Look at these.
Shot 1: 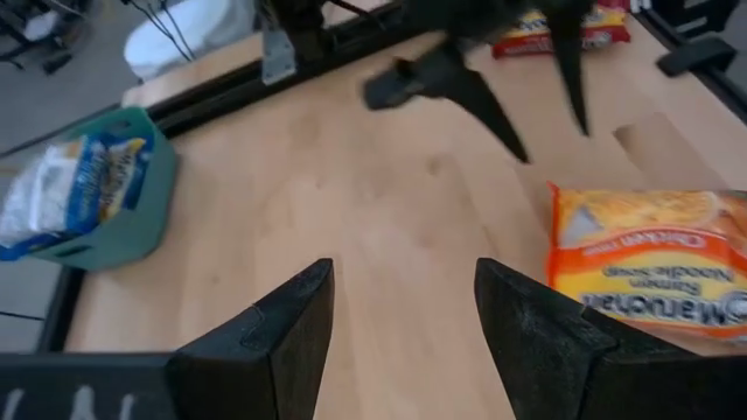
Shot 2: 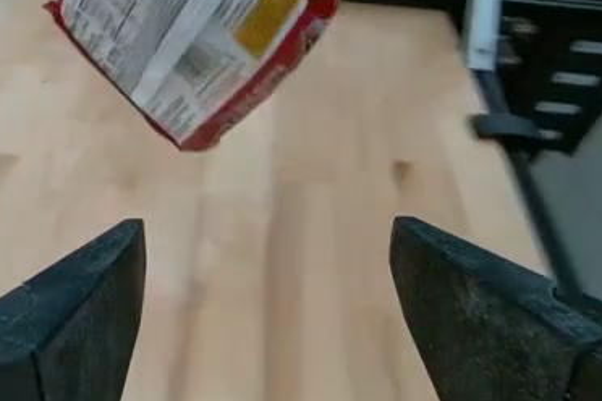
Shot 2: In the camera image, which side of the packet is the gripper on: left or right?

Right.

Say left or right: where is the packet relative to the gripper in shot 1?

Right.

